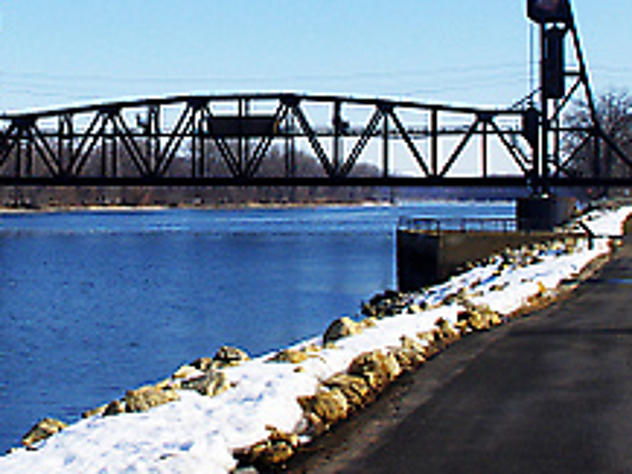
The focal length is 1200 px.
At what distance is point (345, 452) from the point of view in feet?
39.3

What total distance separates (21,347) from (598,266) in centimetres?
1936

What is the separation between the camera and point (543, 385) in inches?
641

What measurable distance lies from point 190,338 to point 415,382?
67.9 ft

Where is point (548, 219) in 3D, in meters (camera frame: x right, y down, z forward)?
(14.54, -1.19, 80.50)

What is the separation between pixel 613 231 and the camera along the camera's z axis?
66838mm

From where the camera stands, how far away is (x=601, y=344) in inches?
808

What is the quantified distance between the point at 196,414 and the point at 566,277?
24474 millimetres

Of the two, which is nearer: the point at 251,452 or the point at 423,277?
the point at 251,452

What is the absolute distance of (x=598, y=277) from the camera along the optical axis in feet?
119

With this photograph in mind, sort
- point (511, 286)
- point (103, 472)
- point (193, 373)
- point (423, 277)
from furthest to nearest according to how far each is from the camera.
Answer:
point (423, 277) → point (511, 286) → point (193, 373) → point (103, 472)

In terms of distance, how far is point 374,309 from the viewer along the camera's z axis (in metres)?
40.4

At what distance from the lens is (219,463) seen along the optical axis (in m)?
10.9

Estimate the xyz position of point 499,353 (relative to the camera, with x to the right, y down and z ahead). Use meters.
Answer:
(2.79, 1.80, 19.64)

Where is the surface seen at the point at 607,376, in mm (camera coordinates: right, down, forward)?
(3781, 1840, 16997)

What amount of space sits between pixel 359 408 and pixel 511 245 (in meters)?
47.1

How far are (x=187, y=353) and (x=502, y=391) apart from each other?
18384mm

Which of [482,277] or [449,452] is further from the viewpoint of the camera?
[482,277]

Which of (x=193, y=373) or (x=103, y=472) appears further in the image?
(x=193, y=373)

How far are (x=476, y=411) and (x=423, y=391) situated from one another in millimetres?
1610

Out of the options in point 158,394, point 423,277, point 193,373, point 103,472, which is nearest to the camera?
point 103,472

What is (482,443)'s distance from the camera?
12.4m

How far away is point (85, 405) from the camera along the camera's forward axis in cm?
2402
